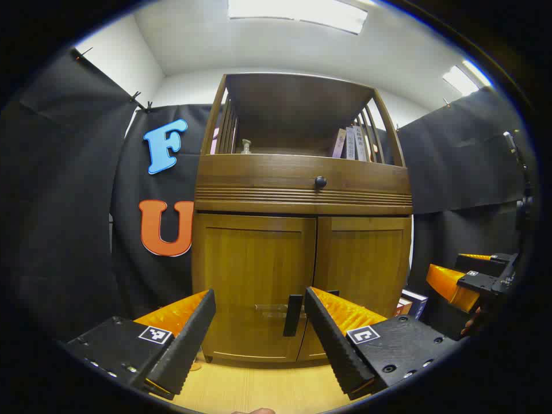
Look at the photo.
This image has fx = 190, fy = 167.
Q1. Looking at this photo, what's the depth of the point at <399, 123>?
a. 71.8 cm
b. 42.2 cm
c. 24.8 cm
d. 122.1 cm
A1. d

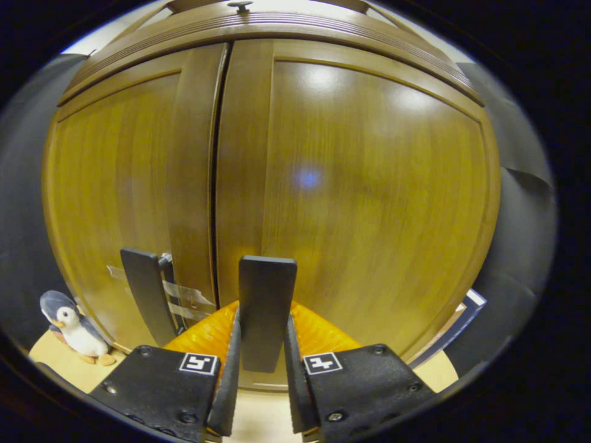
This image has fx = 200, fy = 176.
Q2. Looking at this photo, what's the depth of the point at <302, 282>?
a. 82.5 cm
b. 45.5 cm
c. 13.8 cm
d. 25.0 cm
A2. c

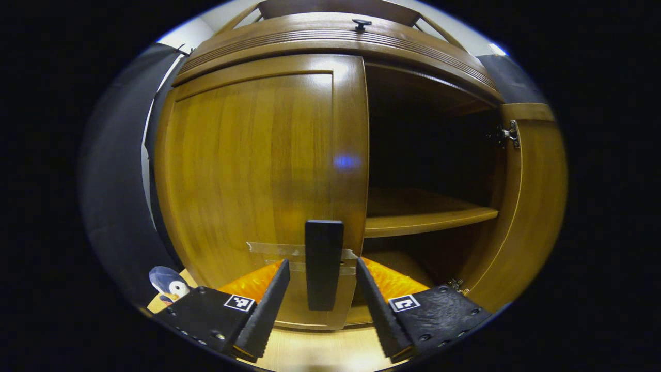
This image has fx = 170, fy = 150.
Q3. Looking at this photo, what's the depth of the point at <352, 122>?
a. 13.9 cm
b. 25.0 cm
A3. a

